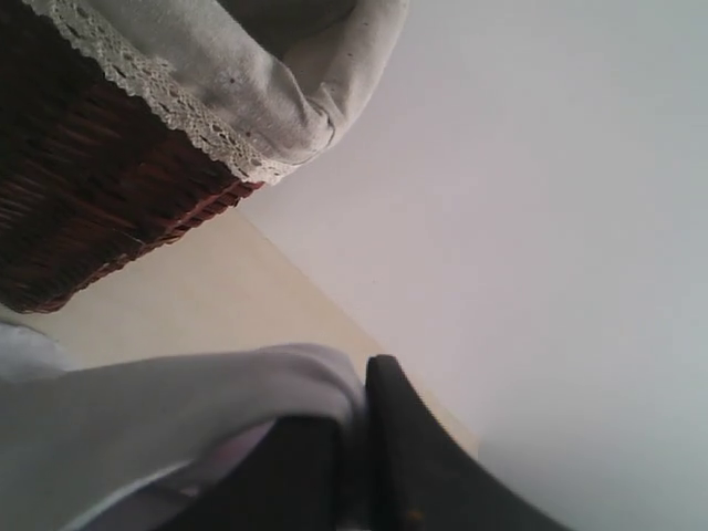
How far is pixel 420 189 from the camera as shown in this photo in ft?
1.94

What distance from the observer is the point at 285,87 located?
24.1 cm

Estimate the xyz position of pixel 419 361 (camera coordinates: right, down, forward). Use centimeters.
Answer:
(9.9, 16.8, 78.2)

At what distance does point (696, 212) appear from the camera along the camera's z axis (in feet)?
1.68

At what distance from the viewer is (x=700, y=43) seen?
1.370 feet

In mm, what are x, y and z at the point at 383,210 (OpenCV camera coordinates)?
(37, -39, 625)

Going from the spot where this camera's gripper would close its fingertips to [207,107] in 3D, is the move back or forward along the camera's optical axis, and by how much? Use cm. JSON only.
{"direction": "forward", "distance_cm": 12.9}

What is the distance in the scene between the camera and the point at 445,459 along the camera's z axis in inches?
3.05

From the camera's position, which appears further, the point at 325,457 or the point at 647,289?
the point at 647,289

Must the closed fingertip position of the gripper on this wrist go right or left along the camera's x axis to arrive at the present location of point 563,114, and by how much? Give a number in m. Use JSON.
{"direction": "right", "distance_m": 0.191}

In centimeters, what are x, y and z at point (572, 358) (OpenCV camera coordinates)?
(27.6, 14.3, 68.4)

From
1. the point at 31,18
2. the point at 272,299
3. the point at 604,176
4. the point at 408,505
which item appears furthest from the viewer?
the point at 272,299

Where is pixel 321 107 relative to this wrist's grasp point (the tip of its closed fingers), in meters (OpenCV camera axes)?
(-0.013, -0.094, 0.128)

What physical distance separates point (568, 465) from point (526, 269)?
0.40m

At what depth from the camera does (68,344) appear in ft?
1.63

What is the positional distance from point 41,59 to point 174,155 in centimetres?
7.2

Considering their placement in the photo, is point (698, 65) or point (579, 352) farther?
point (579, 352)

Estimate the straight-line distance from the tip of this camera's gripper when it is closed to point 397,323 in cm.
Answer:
63.1

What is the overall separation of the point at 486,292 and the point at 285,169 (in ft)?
1.44

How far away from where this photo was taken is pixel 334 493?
68mm

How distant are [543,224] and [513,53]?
0.607ft

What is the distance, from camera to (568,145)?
50.8cm

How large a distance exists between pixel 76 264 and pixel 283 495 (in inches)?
15.14

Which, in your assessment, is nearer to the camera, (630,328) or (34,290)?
(34,290)

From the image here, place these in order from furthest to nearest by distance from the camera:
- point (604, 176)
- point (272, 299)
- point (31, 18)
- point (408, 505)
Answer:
1. point (272, 299)
2. point (604, 176)
3. point (31, 18)
4. point (408, 505)

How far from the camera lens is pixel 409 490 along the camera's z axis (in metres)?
0.07

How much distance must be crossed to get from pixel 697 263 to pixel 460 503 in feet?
1.91
